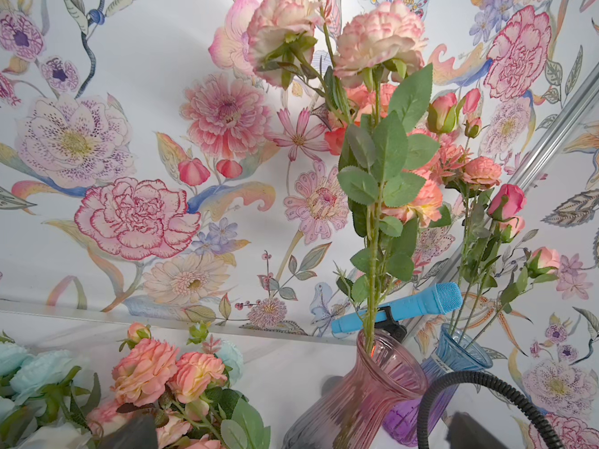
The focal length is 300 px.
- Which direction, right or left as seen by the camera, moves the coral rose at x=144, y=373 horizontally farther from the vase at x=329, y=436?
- Left
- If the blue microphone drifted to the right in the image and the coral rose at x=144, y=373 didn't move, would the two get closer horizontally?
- No
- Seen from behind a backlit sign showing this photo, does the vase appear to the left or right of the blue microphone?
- Right
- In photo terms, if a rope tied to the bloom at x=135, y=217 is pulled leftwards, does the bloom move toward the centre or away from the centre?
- Away from the centre
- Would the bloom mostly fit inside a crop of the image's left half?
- Yes
